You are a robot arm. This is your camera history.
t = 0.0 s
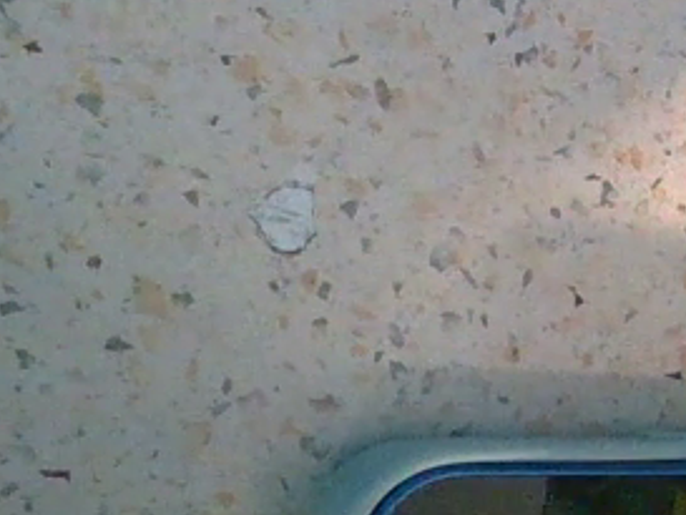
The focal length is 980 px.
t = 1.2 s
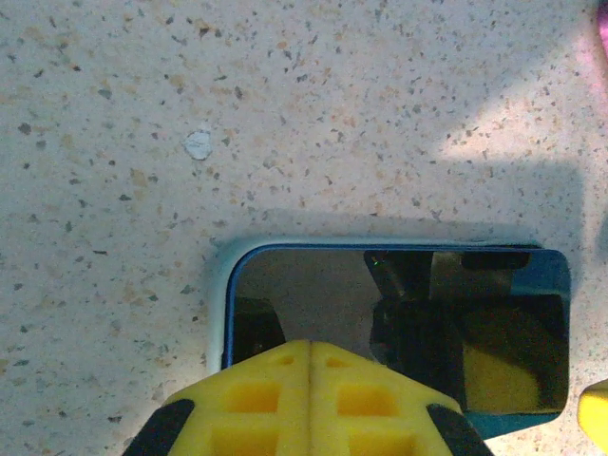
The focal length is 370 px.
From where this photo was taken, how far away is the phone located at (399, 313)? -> Roughly 13 centimetres
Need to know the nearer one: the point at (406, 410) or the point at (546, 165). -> The point at (406, 410)
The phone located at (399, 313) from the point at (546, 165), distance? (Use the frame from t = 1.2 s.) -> Roughly 11 centimetres
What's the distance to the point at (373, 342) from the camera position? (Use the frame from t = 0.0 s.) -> Roughly 12 centimetres
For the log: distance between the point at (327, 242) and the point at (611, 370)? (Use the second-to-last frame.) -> Roughly 5 centimetres
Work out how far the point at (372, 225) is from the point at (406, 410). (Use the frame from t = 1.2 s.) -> Roughly 8 centimetres
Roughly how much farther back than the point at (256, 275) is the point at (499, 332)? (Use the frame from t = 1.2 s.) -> Roughly 5 centimetres
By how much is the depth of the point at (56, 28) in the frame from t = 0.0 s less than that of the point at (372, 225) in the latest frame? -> 2 centimetres
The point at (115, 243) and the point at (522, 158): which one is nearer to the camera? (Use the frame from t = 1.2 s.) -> The point at (115, 243)
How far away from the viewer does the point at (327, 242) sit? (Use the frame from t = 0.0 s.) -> Roughly 12 centimetres
